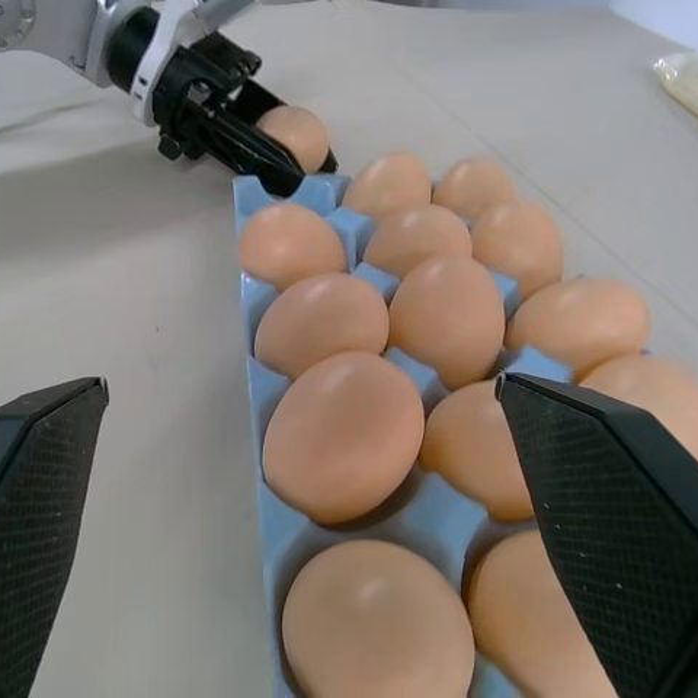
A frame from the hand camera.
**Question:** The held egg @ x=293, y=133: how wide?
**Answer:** 1.5 in

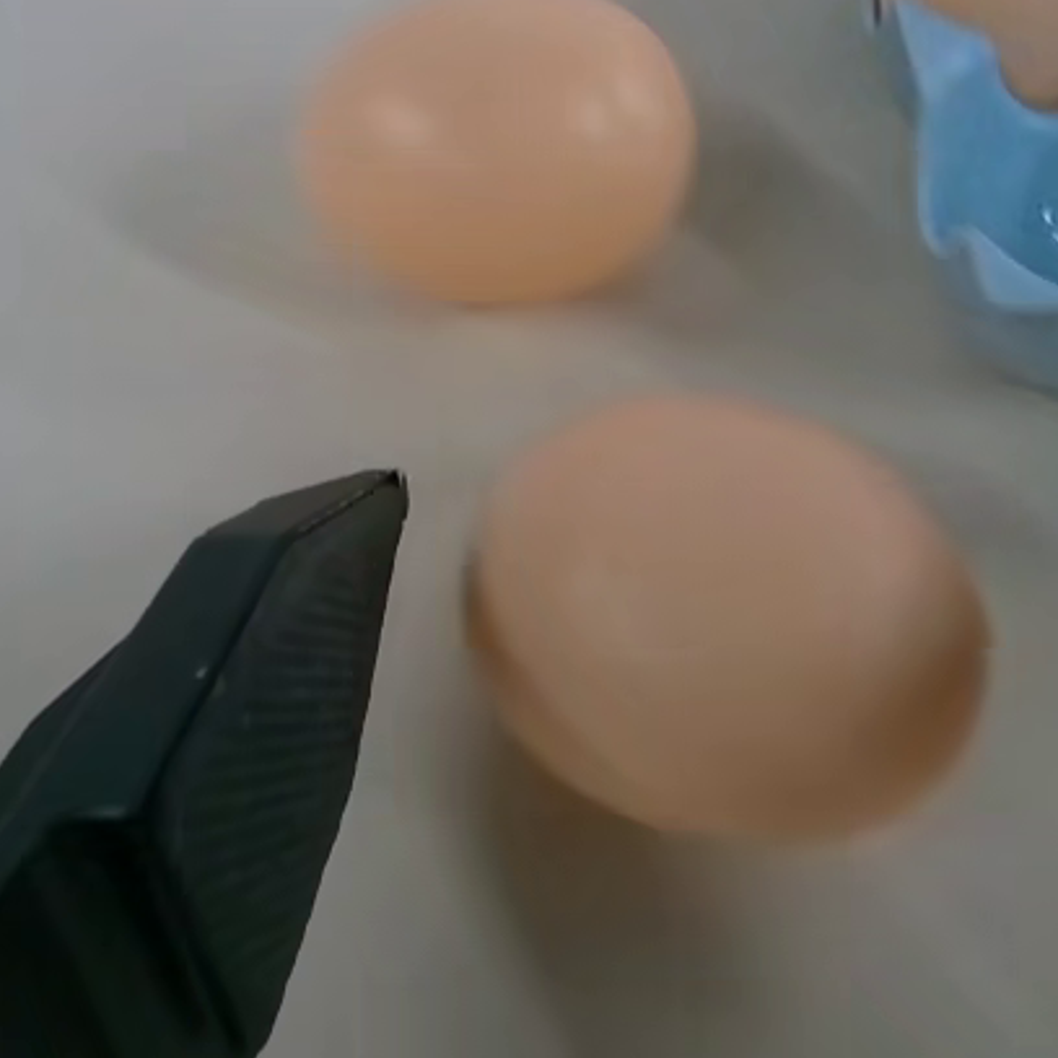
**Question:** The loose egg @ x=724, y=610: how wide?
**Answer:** 1.8 in

